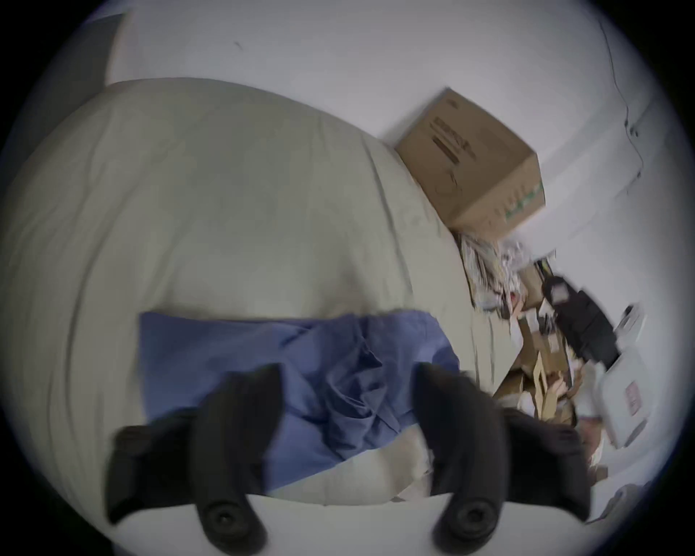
1. How far off is the spot at x=459, y=320 from whoever took this picture? Answer in a sentence.
I'd estimate 447 millimetres.
2. which of the spot at x=192, y=138 and the spot at x=453, y=124 does the camera see from farther away
Answer in a sentence.
The spot at x=453, y=124 is the more distant one.
3. How much extra distance from the camera does the spot at x=191, y=143 have compared with the spot at x=311, y=442? Tell me briefly.
88 millimetres, approximately.
4. What's the distance from my viewpoint to the spot at x=192, y=162? Answer in a sentence.
I'd estimate 230 millimetres.
